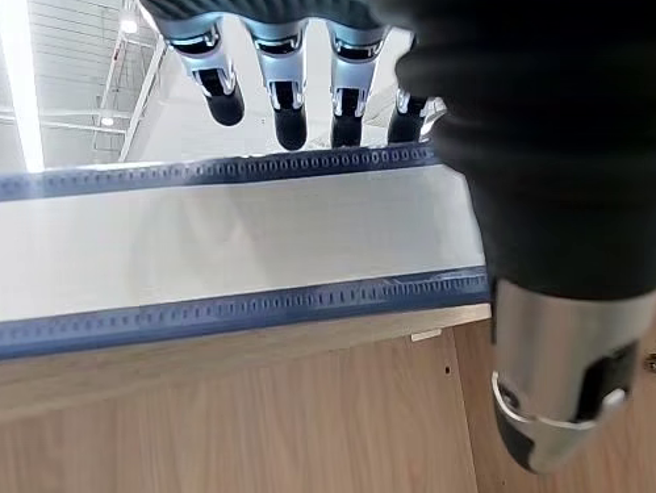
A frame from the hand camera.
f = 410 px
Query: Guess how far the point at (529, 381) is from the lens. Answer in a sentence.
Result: The depth is 0.075m.
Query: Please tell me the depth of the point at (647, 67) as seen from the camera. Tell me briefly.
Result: 0.046m or so.
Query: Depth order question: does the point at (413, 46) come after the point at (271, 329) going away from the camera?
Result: No
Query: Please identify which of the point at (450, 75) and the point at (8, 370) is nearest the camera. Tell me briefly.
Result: the point at (450, 75)
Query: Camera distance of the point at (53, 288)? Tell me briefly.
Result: Maybe 0.101m.
